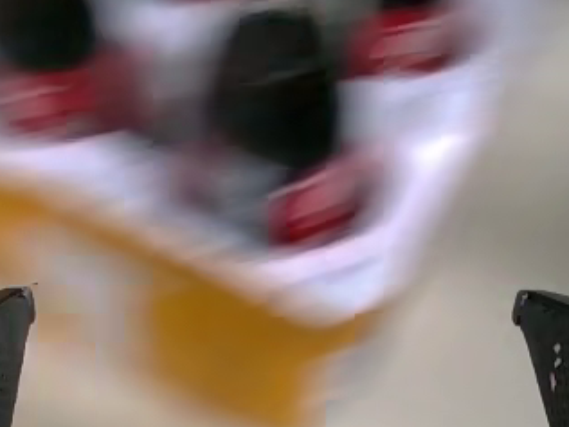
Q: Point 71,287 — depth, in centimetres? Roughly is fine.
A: 24
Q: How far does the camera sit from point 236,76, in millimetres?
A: 181
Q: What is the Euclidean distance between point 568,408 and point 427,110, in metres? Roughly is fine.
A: 0.15
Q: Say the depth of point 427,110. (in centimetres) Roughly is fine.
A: 23
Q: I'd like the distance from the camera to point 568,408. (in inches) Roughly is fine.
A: 4
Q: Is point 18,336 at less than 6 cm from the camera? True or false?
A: false
